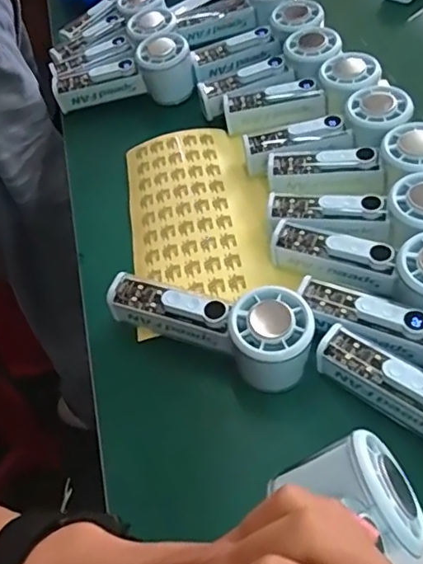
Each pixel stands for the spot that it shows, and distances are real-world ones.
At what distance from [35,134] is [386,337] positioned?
0.427m

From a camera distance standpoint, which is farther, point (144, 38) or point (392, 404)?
point (144, 38)

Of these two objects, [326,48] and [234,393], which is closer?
[234,393]

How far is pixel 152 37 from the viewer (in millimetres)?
593

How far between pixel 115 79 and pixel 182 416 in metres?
0.368

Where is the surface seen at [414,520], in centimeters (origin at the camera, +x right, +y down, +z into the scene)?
(9.4, 11.0, 27.3)

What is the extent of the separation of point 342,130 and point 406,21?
1.084ft

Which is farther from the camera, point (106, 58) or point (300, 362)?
point (106, 58)

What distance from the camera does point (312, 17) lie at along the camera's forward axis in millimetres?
587

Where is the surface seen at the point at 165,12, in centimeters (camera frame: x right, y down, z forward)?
(-5.3, -31.1, 62.1)

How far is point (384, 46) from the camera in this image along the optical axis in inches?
29.29

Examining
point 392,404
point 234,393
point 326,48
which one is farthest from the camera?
point 326,48

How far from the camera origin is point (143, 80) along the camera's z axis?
58.7 cm

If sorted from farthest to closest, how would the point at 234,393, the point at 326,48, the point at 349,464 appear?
the point at 326,48 → the point at 234,393 → the point at 349,464

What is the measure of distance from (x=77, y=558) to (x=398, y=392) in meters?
0.220

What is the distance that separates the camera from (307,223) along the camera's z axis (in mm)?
461

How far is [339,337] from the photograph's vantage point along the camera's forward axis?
39.9 cm

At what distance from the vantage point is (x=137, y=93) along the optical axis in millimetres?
606

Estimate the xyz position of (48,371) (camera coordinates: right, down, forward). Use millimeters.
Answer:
(-341, 185, 1171)

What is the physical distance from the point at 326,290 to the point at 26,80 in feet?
1.246

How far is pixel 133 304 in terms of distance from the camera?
0.422 m

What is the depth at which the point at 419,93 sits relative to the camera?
780mm

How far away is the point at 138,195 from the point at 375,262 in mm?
229
